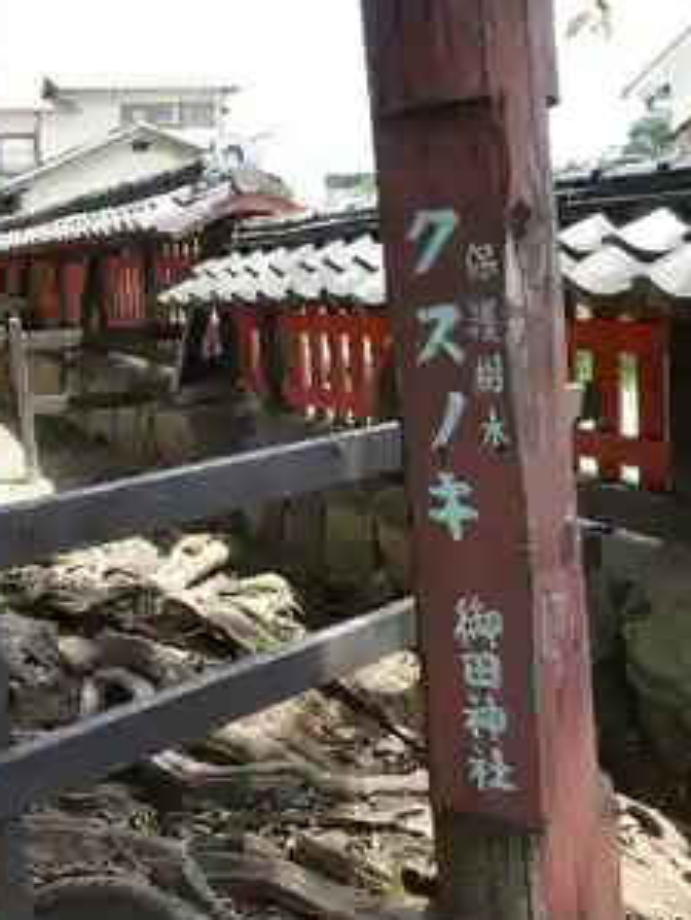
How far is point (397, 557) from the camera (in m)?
5.926
